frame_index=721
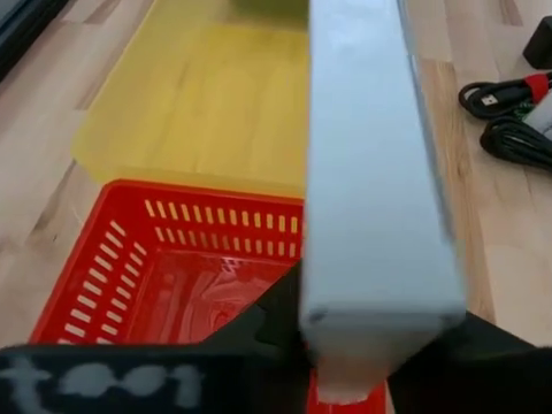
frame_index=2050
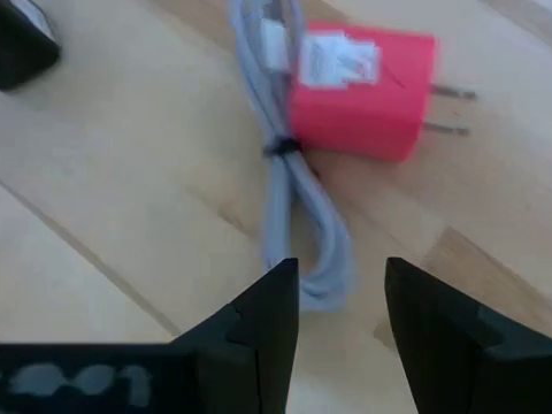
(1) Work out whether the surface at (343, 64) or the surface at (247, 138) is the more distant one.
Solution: The surface at (247, 138).
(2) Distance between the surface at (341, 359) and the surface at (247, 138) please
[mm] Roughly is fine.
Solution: 86 millimeters.
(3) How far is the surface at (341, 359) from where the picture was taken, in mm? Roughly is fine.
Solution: 124 millimeters.
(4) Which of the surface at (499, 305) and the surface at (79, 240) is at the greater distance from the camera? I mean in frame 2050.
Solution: The surface at (79, 240).
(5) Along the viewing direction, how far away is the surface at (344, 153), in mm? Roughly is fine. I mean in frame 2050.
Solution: 133 millimeters.
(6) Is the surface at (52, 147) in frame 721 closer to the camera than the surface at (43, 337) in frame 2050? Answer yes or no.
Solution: No.
